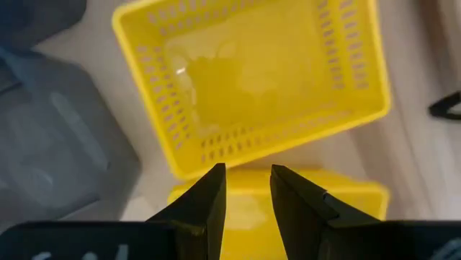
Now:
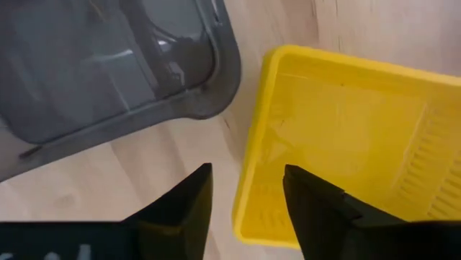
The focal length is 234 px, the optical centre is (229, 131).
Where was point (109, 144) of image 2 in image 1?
hidden
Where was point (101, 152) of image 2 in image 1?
hidden
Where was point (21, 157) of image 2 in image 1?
out of view
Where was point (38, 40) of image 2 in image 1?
out of view
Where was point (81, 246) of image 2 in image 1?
on the gripper
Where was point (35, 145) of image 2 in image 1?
out of view
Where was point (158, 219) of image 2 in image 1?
on the gripper
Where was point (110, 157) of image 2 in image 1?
hidden
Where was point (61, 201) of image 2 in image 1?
out of view
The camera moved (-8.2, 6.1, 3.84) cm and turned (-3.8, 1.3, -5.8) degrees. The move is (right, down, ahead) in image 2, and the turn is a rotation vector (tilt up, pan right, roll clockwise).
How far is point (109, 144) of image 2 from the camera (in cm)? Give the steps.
Same point in image 1: hidden, so can't triangulate
Estimated depth ≈ 19.3 cm
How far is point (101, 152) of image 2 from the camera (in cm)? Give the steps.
Same point in image 1: hidden, so can't triangulate
Estimated depth ≈ 19.5 cm
